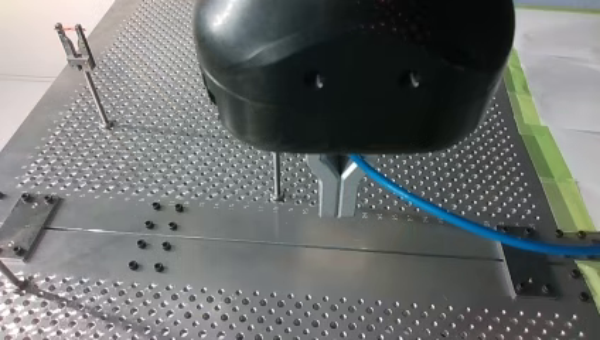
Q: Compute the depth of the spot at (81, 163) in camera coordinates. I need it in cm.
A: 62.2 cm.
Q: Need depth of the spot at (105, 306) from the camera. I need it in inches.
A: 18.8 in or so.
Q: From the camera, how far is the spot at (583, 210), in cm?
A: It's about 59.1 cm away.
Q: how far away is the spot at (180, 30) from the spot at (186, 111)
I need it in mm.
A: The distance is about 262 mm.
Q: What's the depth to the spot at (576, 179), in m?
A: I'd say 0.632 m.
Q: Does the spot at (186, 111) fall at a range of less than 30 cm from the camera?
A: No
